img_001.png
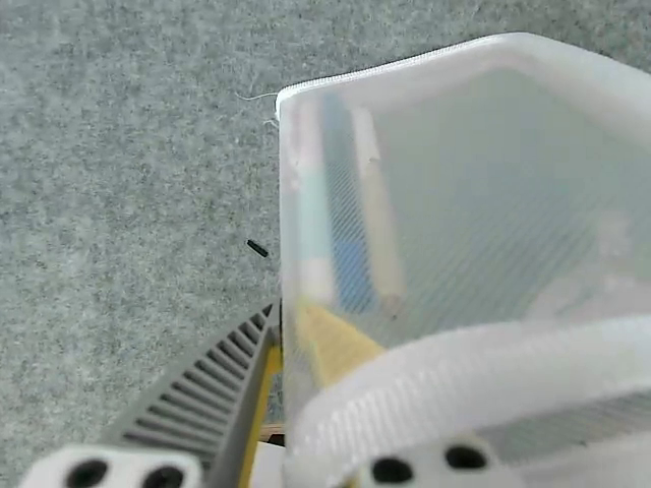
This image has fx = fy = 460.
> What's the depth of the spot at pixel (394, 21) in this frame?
24.2 centimeters
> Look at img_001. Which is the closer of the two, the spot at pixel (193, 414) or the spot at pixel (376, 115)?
the spot at pixel (193, 414)
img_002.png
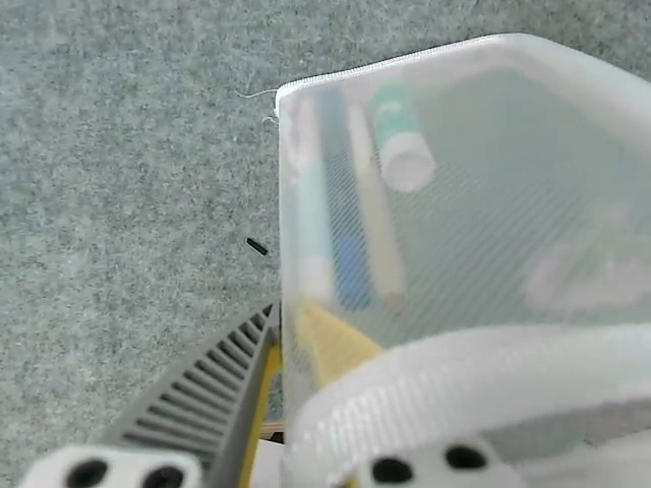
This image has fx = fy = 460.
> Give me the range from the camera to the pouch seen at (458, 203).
19.9 centimeters
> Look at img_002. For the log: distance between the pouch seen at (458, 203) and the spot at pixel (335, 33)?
11.1 centimeters
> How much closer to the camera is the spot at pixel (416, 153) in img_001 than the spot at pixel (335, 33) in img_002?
3.7 centimeters
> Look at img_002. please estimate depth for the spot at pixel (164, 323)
25.1 centimeters
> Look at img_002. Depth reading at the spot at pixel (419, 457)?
7.3 centimeters
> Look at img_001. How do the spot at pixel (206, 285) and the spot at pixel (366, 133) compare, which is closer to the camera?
the spot at pixel (366, 133)
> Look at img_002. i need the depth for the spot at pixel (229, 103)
23.8 centimeters
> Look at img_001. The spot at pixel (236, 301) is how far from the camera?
25.3 centimeters
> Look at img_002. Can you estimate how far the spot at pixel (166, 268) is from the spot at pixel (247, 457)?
17.4 centimeters
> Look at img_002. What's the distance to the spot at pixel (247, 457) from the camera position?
8.8 centimeters
